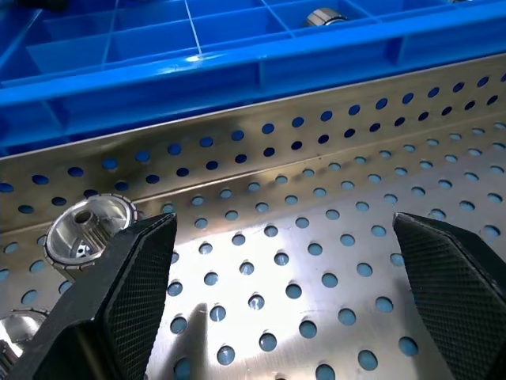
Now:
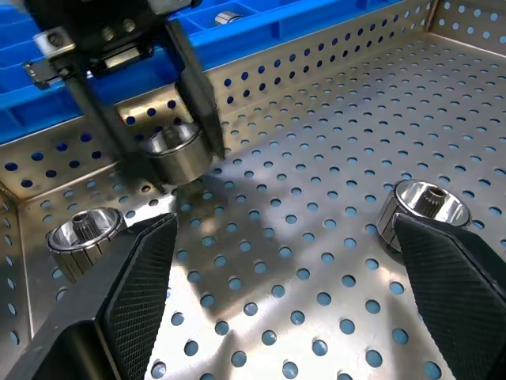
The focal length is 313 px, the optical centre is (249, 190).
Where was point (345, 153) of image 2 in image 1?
hidden
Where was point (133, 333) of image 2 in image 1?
on the gripper
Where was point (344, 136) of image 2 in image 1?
hidden
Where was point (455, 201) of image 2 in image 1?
out of view
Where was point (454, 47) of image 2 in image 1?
out of view
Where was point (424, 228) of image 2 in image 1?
on the gripper
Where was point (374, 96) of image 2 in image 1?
out of view
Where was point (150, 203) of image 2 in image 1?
hidden
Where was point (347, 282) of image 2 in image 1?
out of view
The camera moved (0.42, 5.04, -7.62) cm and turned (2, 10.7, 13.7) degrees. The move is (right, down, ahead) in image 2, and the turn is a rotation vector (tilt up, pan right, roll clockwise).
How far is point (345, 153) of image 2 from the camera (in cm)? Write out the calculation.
Match in image 1: hidden, so can't triangulate
Depth: about 20.7 cm
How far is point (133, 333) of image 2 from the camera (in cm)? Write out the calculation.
Match in image 1: it moves with the camera, so can't triangulate
Depth: about 6.6 cm
